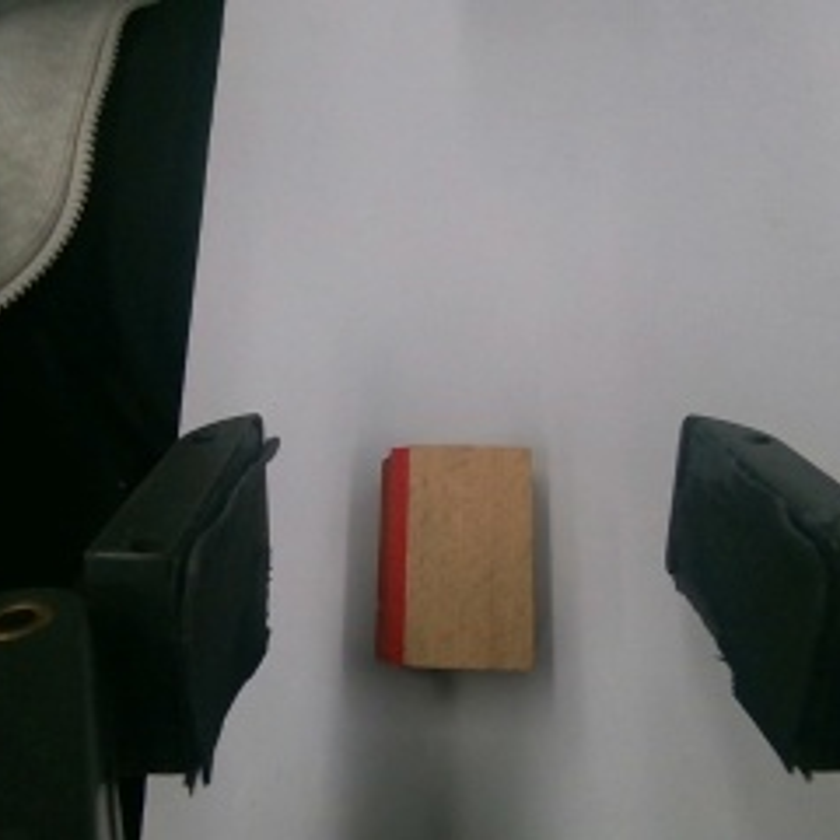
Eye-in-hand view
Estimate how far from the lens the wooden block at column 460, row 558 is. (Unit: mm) Roughly 122 millimetres from the viewpoint.
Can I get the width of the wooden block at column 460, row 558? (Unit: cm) 2.5 centimetres wide.
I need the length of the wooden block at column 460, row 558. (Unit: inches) around 1.4 inches
